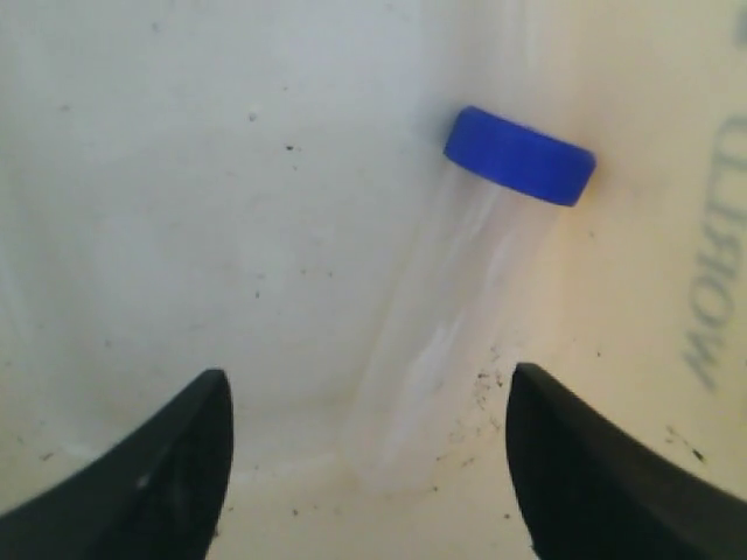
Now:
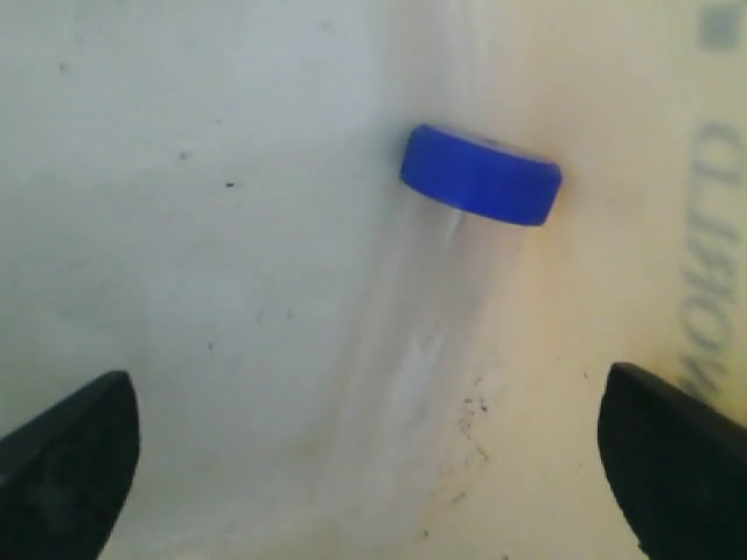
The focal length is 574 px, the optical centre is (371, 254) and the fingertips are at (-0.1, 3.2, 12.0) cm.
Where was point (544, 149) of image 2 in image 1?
[581, 138]
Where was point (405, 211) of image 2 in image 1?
[446, 185]
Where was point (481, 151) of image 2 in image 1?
[521, 132]
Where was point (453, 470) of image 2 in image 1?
[464, 438]
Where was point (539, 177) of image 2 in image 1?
[574, 160]
